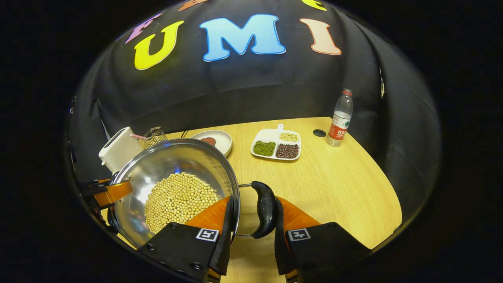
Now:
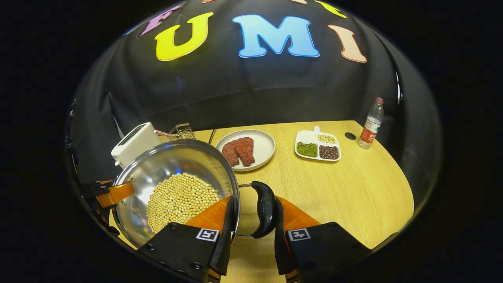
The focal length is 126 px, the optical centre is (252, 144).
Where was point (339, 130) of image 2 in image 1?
[308, 127]
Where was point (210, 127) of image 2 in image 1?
[182, 129]
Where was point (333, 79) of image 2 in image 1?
[302, 75]
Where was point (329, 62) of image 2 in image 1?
[297, 57]
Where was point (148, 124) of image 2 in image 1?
[127, 128]
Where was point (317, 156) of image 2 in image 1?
[273, 155]
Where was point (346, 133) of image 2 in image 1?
[315, 131]
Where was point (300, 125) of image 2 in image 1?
[266, 124]
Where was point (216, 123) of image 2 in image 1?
[187, 125]
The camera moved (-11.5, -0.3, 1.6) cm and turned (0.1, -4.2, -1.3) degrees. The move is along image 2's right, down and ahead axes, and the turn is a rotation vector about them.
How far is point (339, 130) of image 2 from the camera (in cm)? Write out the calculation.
Same point in image 1: (308, 127)
Lens distortion: too large to triangulate
Depth by eye ≈ 48.0 cm
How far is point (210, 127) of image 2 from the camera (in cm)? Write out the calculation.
Same point in image 1: (182, 129)
Lens distortion: too large to triangulate
Depth by eye ≈ 63.5 cm
